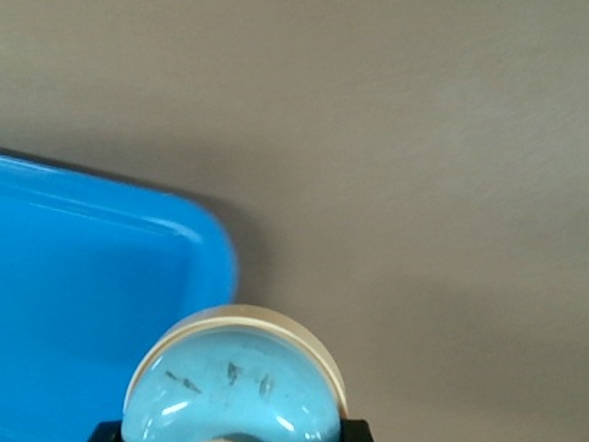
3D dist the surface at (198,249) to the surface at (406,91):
0.127 m
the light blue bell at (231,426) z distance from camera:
0.127 m
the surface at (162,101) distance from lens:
0.280 m
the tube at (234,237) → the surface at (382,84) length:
tube not found
